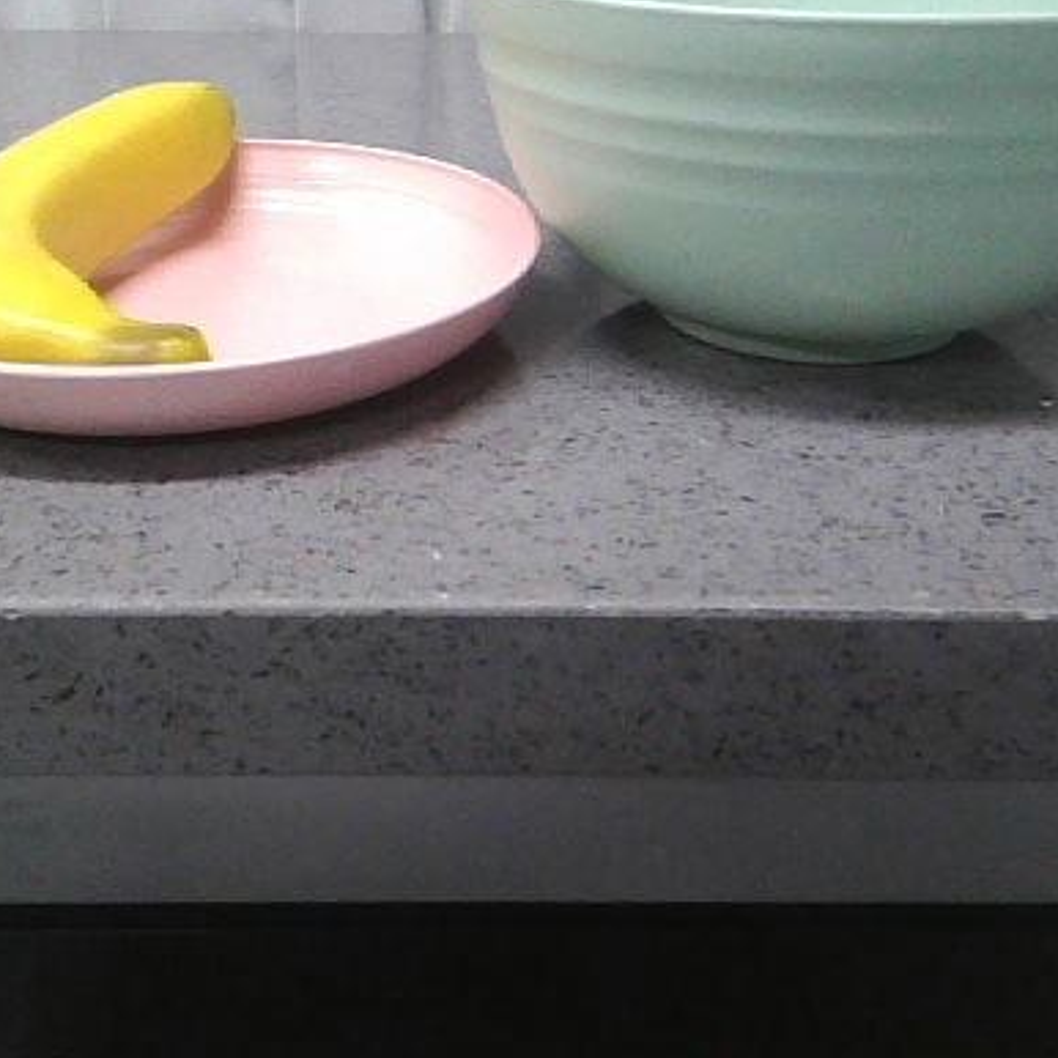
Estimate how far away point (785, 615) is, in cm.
25.2
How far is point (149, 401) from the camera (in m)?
0.283
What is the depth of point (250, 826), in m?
0.293
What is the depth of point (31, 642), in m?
0.253
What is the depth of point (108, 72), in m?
0.850
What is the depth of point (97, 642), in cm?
25.2
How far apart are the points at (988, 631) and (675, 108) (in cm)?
12.4
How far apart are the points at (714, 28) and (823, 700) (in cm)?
13.6
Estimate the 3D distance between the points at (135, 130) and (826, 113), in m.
0.211
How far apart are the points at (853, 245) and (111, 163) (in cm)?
20.8
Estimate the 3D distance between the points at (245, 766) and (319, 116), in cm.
64.4
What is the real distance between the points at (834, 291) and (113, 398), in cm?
16.0
